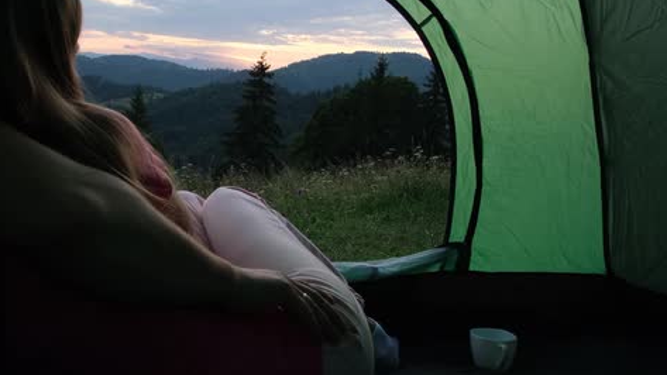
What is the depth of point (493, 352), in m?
2.152
